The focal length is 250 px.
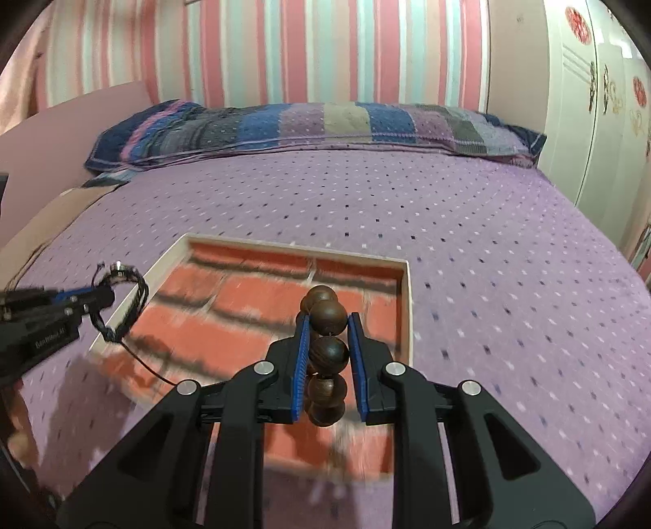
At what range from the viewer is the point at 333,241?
0.38m

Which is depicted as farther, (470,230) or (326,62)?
(326,62)

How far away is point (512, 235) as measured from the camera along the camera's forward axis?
38.9 centimetres

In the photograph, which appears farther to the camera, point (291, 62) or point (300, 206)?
point (291, 62)

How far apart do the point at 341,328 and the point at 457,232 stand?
14.48 inches

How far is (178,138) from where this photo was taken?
0.85 meters

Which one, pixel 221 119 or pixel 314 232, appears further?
pixel 221 119

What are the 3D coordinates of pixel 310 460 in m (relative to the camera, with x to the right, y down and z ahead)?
(-0.012, 0.163, 0.156)

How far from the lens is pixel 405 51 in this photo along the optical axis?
102.1cm

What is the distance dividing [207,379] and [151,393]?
0.07 m

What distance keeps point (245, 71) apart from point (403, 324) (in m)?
1.62

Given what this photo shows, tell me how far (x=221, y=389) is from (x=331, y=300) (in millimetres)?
70

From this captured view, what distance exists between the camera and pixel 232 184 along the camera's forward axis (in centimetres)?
60.5

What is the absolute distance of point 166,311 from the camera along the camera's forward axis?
27.5cm

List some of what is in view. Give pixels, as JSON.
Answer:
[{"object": "white wardrobe", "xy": [610, 102]}, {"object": "cord bracelet", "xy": [122, 301]}, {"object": "dark wooden bead bracelet", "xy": [328, 350]}]

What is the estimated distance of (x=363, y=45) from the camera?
1033 mm

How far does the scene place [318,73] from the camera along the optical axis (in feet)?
3.83

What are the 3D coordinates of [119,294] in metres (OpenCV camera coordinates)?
(-0.326, 0.057, 0.297)
